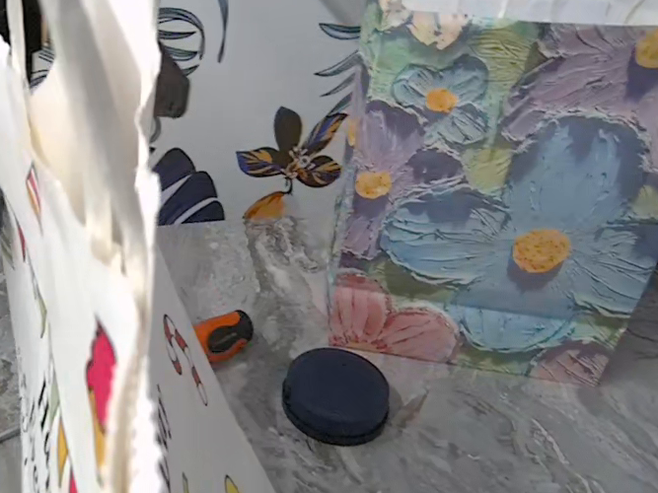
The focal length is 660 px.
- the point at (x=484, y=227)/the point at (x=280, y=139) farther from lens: the point at (x=280, y=139)
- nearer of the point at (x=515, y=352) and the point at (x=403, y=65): the point at (x=403, y=65)
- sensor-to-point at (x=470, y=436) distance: 56.3 centimetres
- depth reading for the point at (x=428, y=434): 55.5 centimetres
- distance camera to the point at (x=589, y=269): 57.2 centimetres
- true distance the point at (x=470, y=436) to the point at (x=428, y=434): 3.1 centimetres
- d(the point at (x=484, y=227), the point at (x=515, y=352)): 11.6 centimetres
